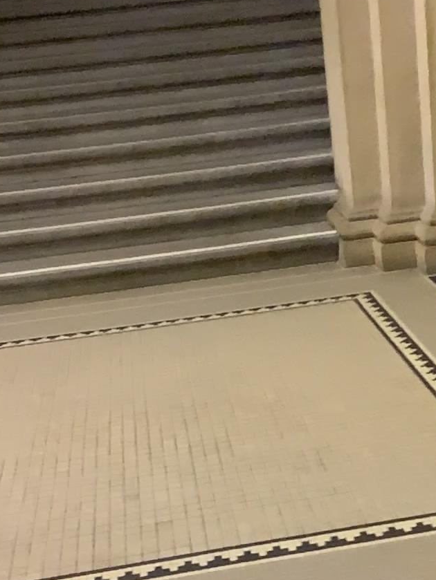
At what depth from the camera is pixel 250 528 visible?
3030 mm

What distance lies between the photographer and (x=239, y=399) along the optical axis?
403 cm

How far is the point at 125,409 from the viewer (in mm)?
4076

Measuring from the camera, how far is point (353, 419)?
12.1ft

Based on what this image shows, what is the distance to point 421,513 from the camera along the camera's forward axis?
298 cm
